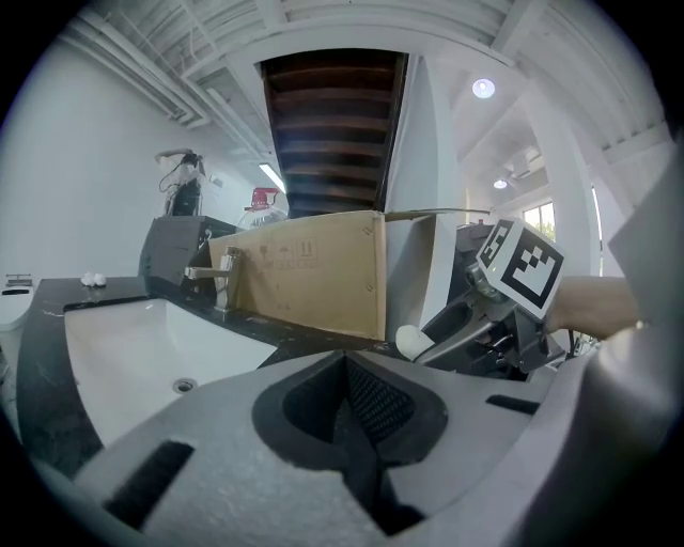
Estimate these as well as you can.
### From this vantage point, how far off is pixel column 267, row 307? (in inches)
About 16.4 in from the camera.

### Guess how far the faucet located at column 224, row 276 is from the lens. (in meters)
Close to 0.351 m.

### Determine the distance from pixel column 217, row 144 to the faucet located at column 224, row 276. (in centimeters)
That's roughly 310.6 cm.

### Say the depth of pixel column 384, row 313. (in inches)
About 15.2 in from the camera.

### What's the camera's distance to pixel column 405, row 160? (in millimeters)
That's 1221 mm.

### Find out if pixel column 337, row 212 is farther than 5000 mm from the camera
No

